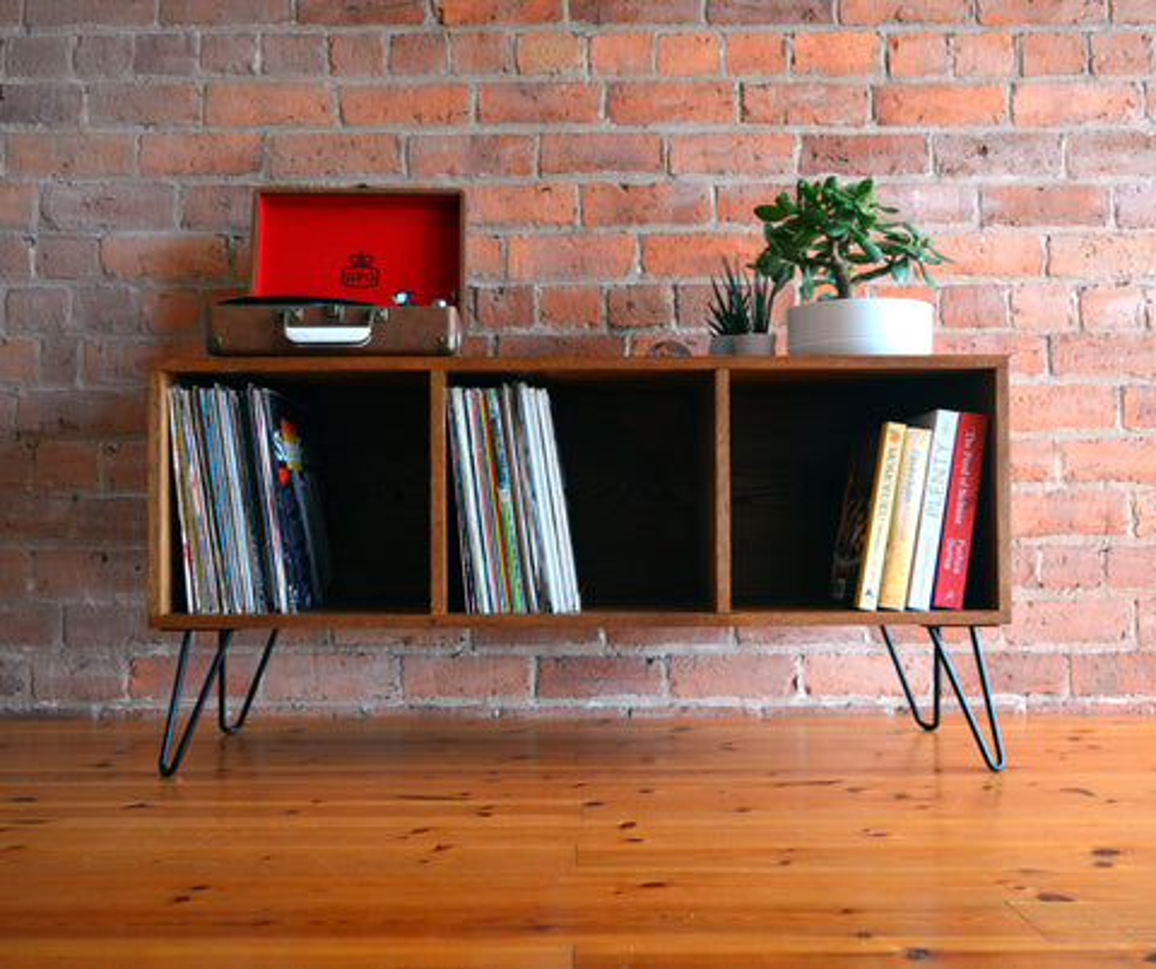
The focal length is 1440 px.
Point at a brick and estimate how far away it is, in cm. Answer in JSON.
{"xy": [331, 678], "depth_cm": 225.2}
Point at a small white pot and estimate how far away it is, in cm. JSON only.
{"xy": [860, 329], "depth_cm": 191.6}
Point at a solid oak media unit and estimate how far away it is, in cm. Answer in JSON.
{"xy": [634, 495], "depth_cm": 219.9}
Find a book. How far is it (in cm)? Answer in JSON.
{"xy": [933, 504], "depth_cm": 193.0}
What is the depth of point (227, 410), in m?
1.930
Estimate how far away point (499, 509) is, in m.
1.941
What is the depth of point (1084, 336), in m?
2.237
